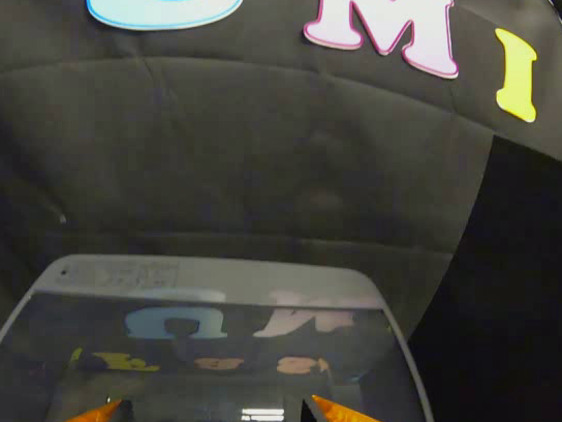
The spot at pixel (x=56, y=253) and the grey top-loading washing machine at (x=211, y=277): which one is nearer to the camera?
The grey top-loading washing machine at (x=211, y=277)
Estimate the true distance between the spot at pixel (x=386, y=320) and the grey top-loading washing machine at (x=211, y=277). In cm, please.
18.4 cm
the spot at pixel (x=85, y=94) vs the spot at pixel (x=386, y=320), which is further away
The spot at pixel (x=85, y=94)
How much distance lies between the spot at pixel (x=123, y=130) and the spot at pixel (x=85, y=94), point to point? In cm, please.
10.9 cm
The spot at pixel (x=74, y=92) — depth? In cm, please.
48.6 cm
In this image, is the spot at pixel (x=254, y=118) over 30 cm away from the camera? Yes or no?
Yes
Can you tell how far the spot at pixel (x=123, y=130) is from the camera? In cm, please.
53.8 cm
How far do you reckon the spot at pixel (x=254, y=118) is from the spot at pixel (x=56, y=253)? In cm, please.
50.1 cm
